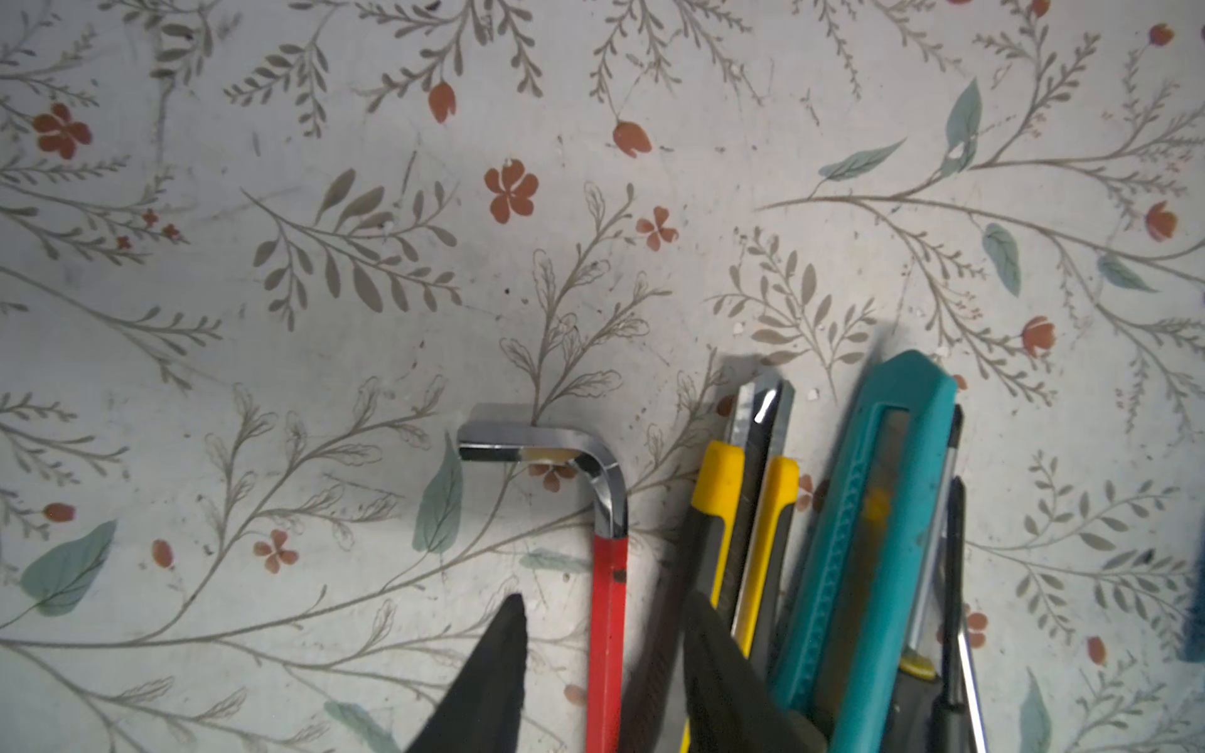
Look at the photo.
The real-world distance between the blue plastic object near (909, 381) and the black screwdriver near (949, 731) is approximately 10.2 centimeters.
